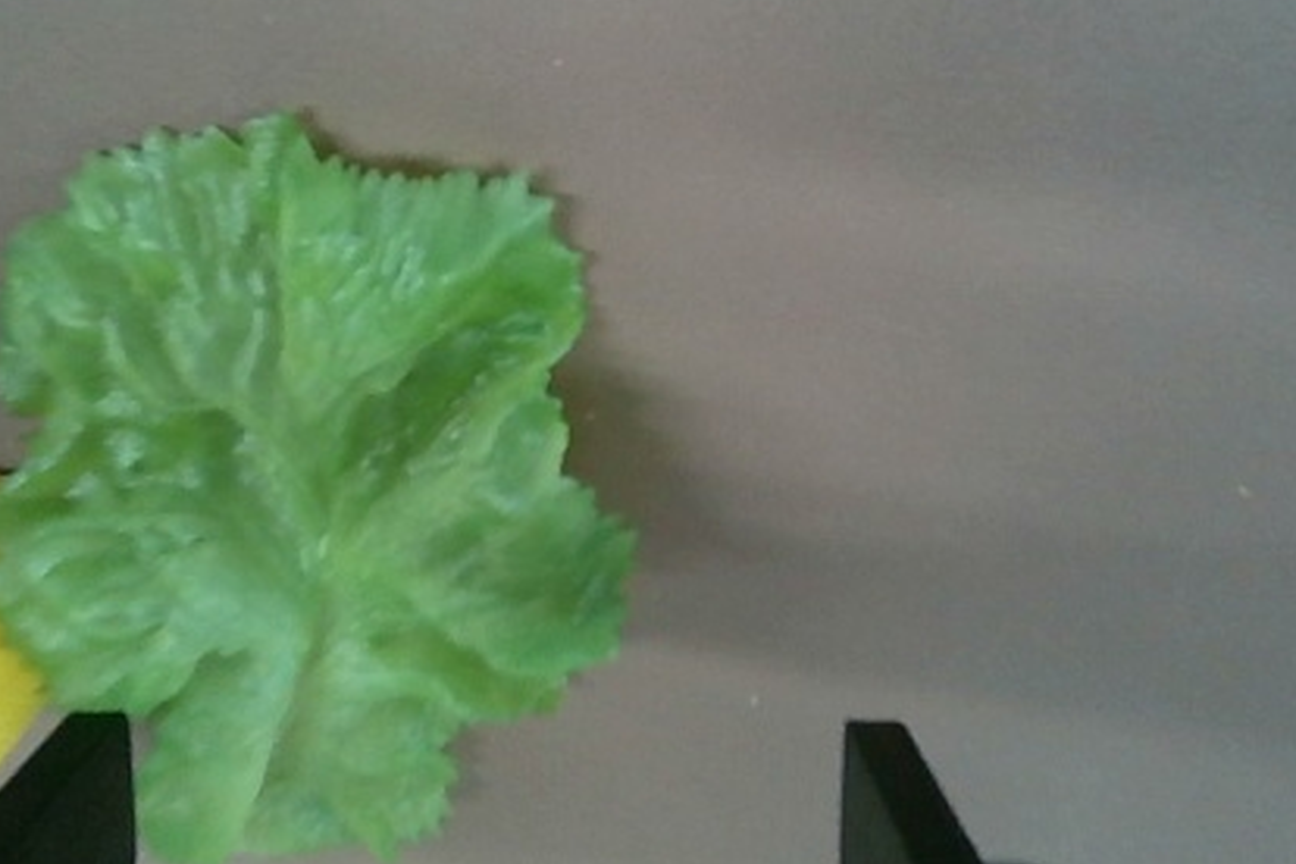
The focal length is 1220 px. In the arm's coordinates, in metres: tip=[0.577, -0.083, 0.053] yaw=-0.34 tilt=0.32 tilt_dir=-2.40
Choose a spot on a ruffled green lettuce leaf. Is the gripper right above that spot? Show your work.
Ruffled green lettuce leaf: pixel (295, 477)
Going straight down, the gripper lands at: (542, 588)
Gap right in the image ≈ -0.044 m
Gap up in the image ≈ 0.012 m
Image right, in the arm's axes = (cos(yaw), sin(yaw)) = (cos(-0.34), sin(-0.34)) = (0.943, -0.333)
Image up, in the arm's axes = (-sin(yaw), cos(yaw)) = (0.333, 0.943)
Move = gap right · image right + gap up · image up = -0.044 · (0.943, -0.333) + 0.012 · (0.333, 0.943) = (-0.037, 0.026) m
Goal = tip + move = (0.577, -0.083) + (-0.037, 0.026) = (0.540, -0.057) m
Distance to move = √((-0.037)² + 0.026²) = 0.045 m
Lined up (within 0.02 m)? 0.045 ≥ 0.02, so no
